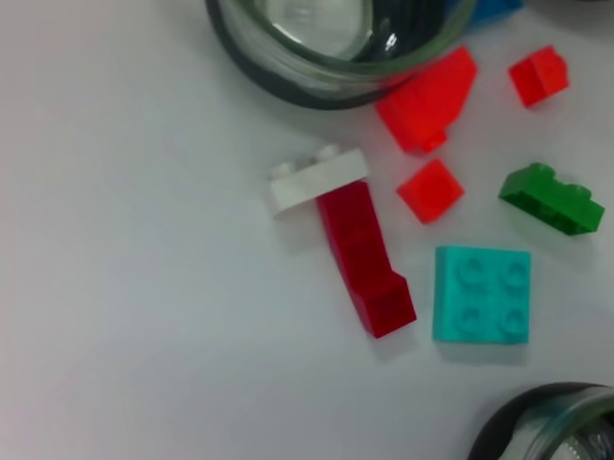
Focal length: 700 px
<question>The teal block @ (483, 294) is how far from the camera?</question>
<answer>About 0.237 meters from the camera.</answer>
<question>At what distance from the camera does the point at (609, 392) appear?</question>
<answer>That's 0.210 meters.</answer>
<question>I'm checking: the point at (204, 367) further than 0.4 meters from the camera? (Y/N)</question>
<answer>N</answer>
<question>Now determine: the point at (185, 401) or the point at (594, 178), which is farther from the camera?</question>
<answer>It would be the point at (594, 178).</answer>
<question>How far into the scene is the point at (125, 60), counting from the camera?</question>
<answer>About 0.226 meters.</answer>
<question>What's the camera depth reading for the point at (601, 446)?</question>
<answer>Close to 0.228 meters.</answer>
